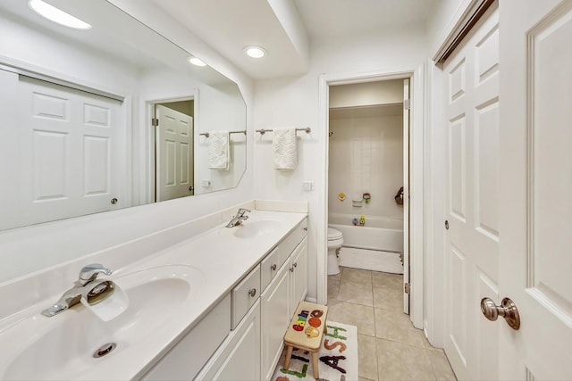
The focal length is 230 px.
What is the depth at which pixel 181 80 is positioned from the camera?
1.28 metres

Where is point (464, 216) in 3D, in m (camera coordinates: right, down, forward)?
(0.94, 0.14, 1.18)

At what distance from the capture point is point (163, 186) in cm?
119

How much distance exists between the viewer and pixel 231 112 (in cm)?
175

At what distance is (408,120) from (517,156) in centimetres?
139

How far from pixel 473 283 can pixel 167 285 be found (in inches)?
55.0

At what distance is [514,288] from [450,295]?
999 mm

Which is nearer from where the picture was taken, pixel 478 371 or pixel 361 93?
pixel 478 371

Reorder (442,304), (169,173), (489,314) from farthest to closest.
1. (442,304)
2. (169,173)
3. (489,314)

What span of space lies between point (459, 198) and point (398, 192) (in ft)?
7.81

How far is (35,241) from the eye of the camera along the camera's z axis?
0.73 m

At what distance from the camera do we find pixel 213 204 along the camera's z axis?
62.3 inches

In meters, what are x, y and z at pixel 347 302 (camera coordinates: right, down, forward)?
(0.56, 1.04, 2.07)

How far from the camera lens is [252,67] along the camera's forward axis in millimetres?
1844

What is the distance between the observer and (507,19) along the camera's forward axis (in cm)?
57

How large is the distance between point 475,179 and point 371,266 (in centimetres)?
206

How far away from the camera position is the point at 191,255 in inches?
41.7

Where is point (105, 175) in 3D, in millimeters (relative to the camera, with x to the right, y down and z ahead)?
(-733, -62, 917)

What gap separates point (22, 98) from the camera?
688 mm

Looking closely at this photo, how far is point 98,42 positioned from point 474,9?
159 centimetres

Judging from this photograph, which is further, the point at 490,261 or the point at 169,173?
the point at 169,173

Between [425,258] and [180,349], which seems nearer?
[180,349]

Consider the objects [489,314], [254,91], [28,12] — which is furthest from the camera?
[254,91]
